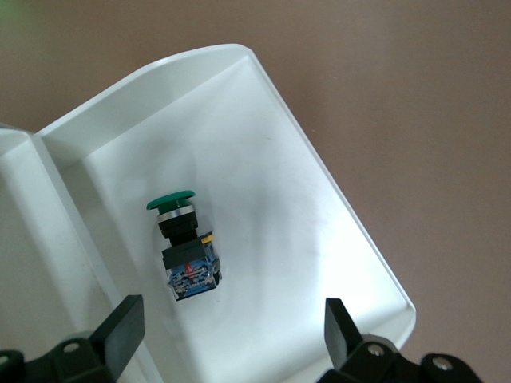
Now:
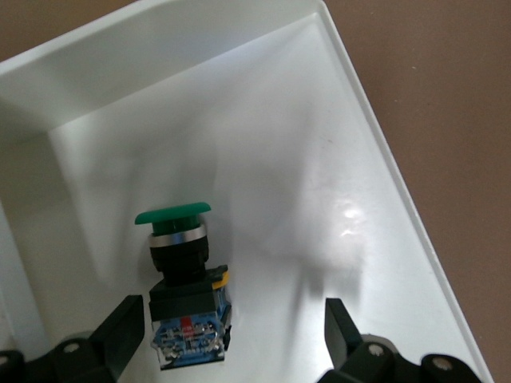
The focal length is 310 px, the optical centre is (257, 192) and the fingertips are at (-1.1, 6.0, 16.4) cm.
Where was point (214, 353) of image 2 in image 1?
[209, 285]
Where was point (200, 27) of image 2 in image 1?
[171, 80]
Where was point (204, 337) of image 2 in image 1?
[201, 275]
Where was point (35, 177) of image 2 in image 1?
[77, 191]
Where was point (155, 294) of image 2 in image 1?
[165, 252]
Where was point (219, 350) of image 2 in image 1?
[212, 283]
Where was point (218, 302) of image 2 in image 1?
[207, 252]
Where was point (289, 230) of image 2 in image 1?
[250, 202]
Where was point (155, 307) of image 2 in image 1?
[166, 260]
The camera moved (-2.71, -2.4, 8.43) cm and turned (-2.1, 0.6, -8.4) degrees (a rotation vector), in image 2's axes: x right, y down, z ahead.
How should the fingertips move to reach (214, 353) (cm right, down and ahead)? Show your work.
Same point in image 1: (209, 285)
Lens distortion: small
Without the rotation = (209, 285) rotated by (2.1, -0.6, 8.4) degrees = (194, 265)
Parallax in y = 265 - 353 = -88 px
Pixels from centre = 265 - 192 = 73 px
Depth = (focal length × move down - pixels from centre × move ahead) / parallax = (310 × (-2.4) - 73 × 8.43) / (-88) = (-744 - 615.39) / (-88) = -1359.39 / (-88) = 15.4 cm
Right of the camera = (x - centre x) × depth / focal length = (214 - 257) × 15.4 / 310 = -2.1 cm
Down from the camera = (y - centre y) × depth / focal length = (353 - 192) × 15.4 / 310 = 8.0 cm
From the fingertips = (right, down, depth) - fingertips = (-2.1, 8.0, 15.4) - (-1.1, 6.0, 16.4) = (-1.0, 2.0, -1.0) cm
Would the fingertips close on that exact spot? no
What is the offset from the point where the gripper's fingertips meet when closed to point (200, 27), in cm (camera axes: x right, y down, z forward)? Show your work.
Same point in image 1: (171, 80)
Lens distortion: small
Without the rotation = (171, 80) rotated by (2.1, -0.6, 8.4) degrees = (185, 55)
Parallax in y = 55 - 27 = 28 px
Pixels from centre = 55 - 192 = -137 px
Depth = (focal length × move down - pixels from centre × move ahead) / parallax = (310 × (-2.4) - (-137) × 8.43) / 28 = (-744 - (-1154.91)) / 28 = 410.91 / 28 = 14.7 cm
Right of the camera = (x - centre x) × depth / focal length = (200 - 257) × 14.7 / 310 = -2.7 cm
Down from the camera = (y - centre y) × depth / focal length = (27 - 192) × 14.7 / 310 = -7.8 cm
From the fingertips = (right, down, depth) - fingertips = (-2.7, -7.8, 14.7) - (-1.1, 6.0, 16.4) = (-1.6, -13.8, -1.7) cm
Would the fingertips close on that exact spot? no
